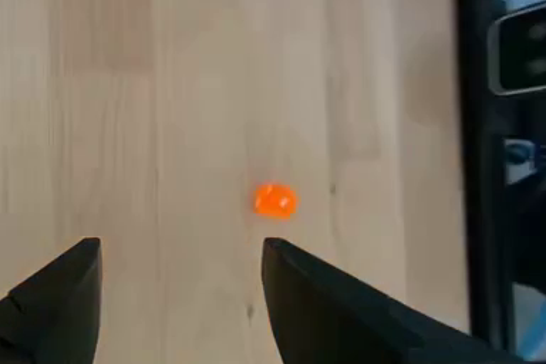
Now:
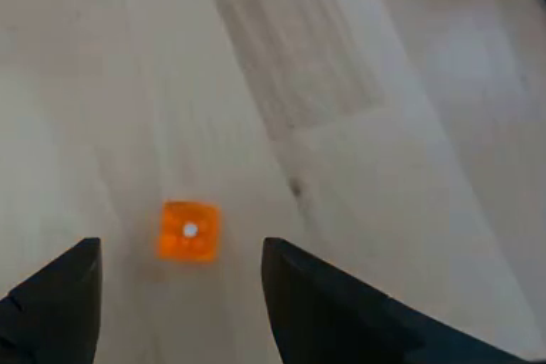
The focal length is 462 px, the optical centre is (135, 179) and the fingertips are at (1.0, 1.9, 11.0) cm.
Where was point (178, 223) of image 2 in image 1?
[278, 197]
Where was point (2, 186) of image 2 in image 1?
[193, 139]
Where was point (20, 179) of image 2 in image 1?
[204, 138]
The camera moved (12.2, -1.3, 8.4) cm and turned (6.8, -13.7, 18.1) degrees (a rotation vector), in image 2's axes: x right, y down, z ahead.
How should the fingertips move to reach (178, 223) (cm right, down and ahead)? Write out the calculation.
Match in image 1: (278, 197)
Lens distortion: small
Corrected for the turn = (278, 197) rotated by (-6.8, 13.7, -18.1) degrees = (419, 187)
Parallax in x = 419 - 178 = 241 px
Pixels from centre = 419 - 135 = 284 px
Depth = (focal length * move right - pixels from centre * move ahead) / parallax = (462 * 12.2 - 284 * 8.4) / 241 = (5636.4 - 2385.6) / 241 = 3250.8 / 241 = 13.5 cm
Right of the camera = (x - centre x) * depth / focal length = (178 - 135) * 13.5 / 462 = 1.3 cm
Down from the camera = (y - centre y) * depth / focal length = (223 - 179) * 13.5 / 462 = 1.3 cm
Offset = (right, down, depth) - fingertips = (1.3, 1.3, 13.5) - (1.0, 1.9, 11.0) = (0.3, -0.6, 2.5) cm
Between the fingers? no
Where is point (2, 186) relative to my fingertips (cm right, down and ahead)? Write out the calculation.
Match in image 1: (193, 139)
Lens distortion: small
Corrected for the turn = (193, 139) rotated by (-6.8, 13.7, -18.1) degrees = (301, 158)
Parallax in x = 301 - 2 = 299 px
Pixels from centre = 301 - 135 = 166 px
Depth = (focal length * move right - pixels from centre * move ahead) / parallax = (462 * 12.2 - 166 * 8.4) / 299 = (5636.4 - 1394.4) / 299 = 4242 / 299 = 14.2 cm
Right of the camera = (x - centre x) * depth / focal length = (2 - 135) * 14.2 / 462 = -4.1 cm
Down from the camera = (y - centre y) * depth / focal length = (186 - 179) * 14.2 / 462 = 0.2 cm
Offset = (right, down, depth) - fingertips = (-4.1, 0.2, 14.2) - (1.0, 1.9, 11.0) = (-5.1, -1.7, 3.2) cm
Between the fingers? no
